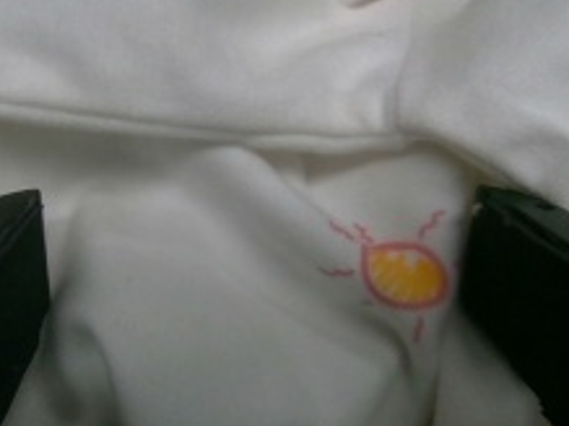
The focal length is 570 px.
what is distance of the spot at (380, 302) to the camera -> Its depth is about 10cm.
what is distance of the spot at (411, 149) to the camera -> Its depth is about 11cm.
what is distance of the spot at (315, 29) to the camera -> Its depth is about 11cm.
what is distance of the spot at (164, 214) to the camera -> Its depth is about 10cm.
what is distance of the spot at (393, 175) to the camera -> Its depth is about 11cm.
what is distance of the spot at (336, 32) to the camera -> Its depth is about 12cm.
